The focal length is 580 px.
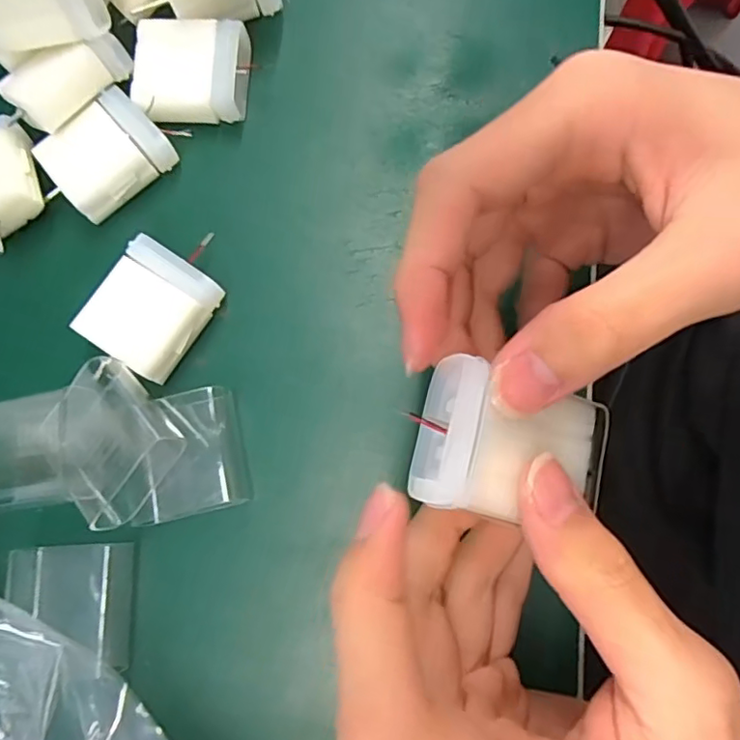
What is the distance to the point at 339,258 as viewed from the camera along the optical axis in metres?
0.243

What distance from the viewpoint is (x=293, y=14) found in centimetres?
27.4

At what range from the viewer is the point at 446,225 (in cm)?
14.7

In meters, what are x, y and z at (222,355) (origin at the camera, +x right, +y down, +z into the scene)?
(-0.061, -0.006, 0.239)

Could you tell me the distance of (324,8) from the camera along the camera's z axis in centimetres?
27.4

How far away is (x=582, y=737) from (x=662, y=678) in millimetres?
24

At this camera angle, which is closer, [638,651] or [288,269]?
[638,651]

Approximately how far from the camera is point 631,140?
0.483ft

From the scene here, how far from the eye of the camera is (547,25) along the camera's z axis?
263mm

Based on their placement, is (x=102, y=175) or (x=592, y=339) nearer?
(x=592, y=339)

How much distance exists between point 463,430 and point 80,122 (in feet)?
0.707

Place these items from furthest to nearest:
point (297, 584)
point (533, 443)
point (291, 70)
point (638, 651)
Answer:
1. point (291, 70)
2. point (297, 584)
3. point (533, 443)
4. point (638, 651)

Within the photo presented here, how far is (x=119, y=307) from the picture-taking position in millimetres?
228

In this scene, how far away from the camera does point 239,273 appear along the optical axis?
243 mm

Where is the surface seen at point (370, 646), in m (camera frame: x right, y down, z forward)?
(0.000, 0.054, 0.113)

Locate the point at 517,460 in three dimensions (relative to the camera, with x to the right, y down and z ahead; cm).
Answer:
(4.0, 2.5, 15.8)

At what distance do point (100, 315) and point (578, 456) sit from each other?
0.599ft

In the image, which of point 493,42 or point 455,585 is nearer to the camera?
point 455,585

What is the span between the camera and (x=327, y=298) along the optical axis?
0.786 ft

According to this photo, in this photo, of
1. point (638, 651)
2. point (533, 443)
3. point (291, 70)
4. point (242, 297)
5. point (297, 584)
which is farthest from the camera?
point (291, 70)

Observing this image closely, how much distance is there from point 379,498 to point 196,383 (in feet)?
0.422

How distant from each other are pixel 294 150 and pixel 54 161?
3.98 inches

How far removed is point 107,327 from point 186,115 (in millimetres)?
104
